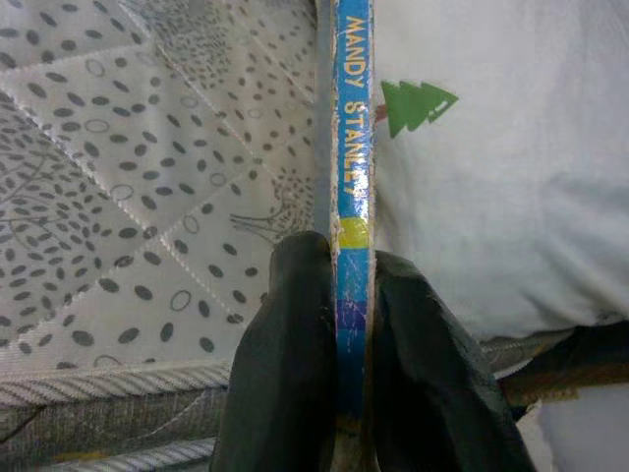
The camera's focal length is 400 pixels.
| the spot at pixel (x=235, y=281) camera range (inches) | 8.4 |
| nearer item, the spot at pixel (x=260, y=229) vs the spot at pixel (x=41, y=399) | spot at pixel (x=41, y=399) |
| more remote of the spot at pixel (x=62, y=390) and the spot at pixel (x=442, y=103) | spot at pixel (x=442, y=103) |
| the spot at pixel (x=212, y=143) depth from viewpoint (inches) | 9.4 |
